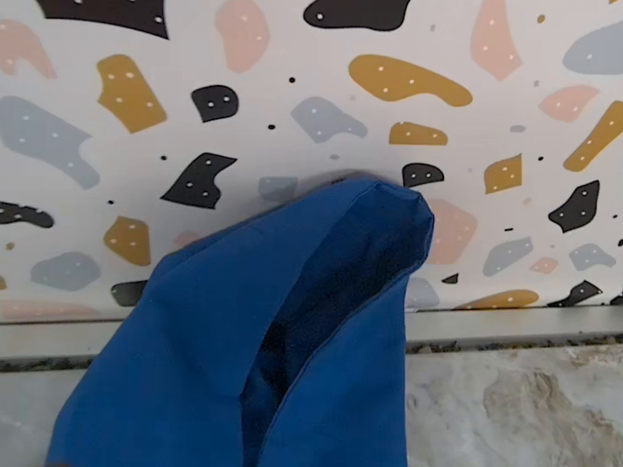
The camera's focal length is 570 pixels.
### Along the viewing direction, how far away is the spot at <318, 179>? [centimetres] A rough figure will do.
32 centimetres

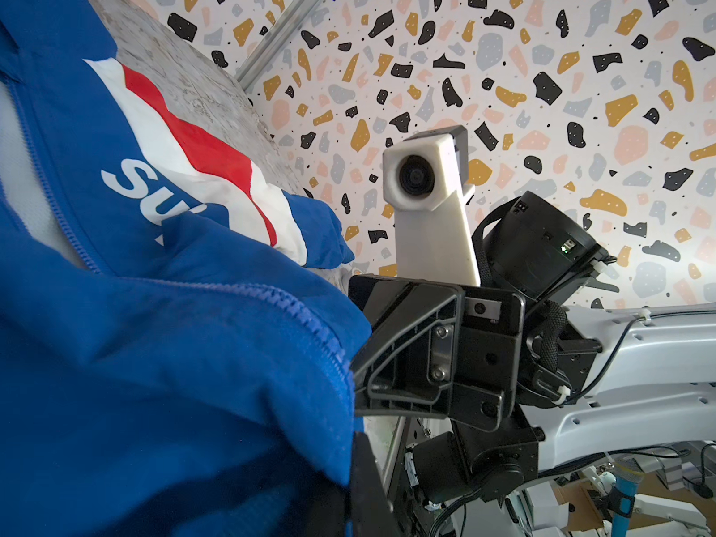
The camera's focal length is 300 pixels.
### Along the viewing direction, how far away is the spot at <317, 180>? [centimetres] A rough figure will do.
72 centimetres

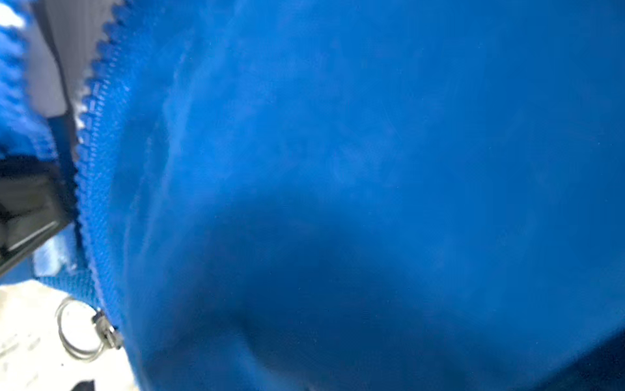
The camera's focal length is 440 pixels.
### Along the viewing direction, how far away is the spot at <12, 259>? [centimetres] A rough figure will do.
9 centimetres

